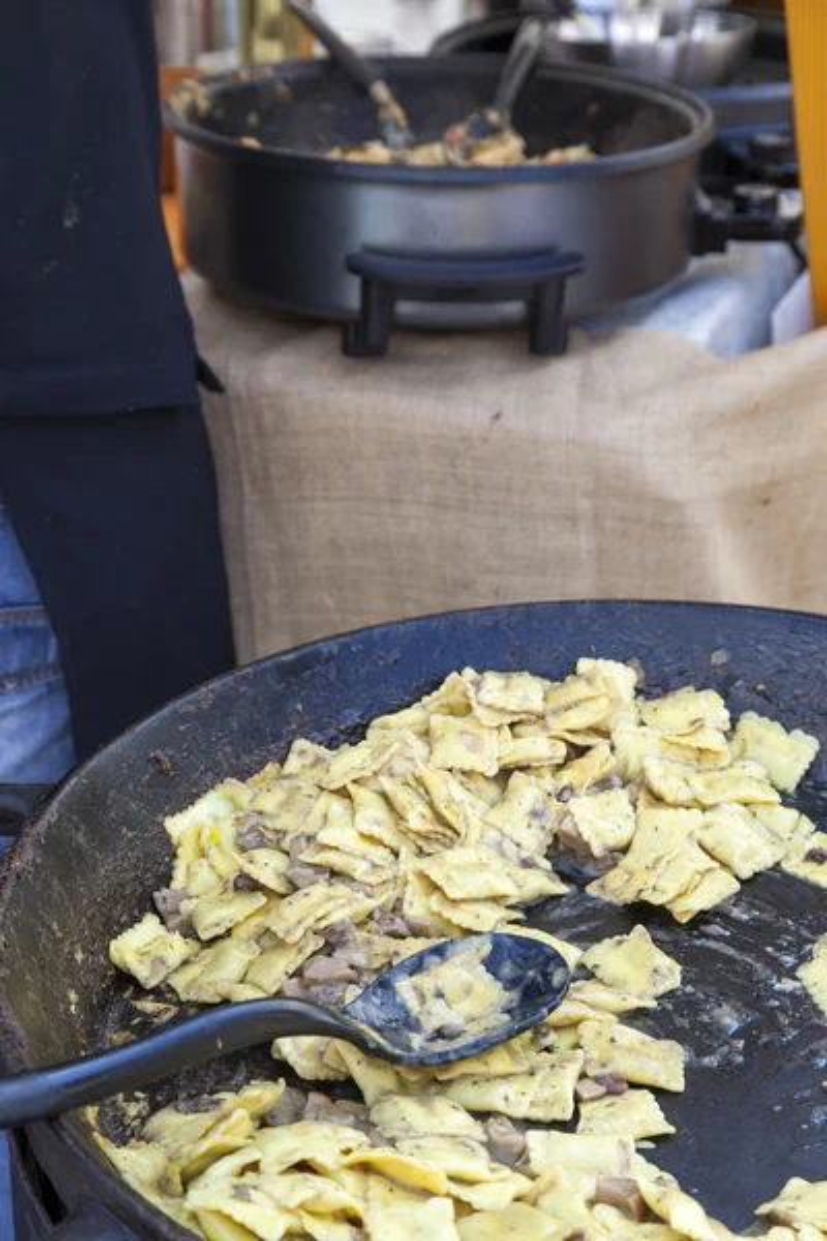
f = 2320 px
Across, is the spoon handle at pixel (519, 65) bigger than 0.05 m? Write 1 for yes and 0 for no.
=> 0
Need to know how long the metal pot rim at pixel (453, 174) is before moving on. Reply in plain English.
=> Looks like 0.40 m.
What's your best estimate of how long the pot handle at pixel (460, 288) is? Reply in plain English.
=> My estimate is 0.15 m.
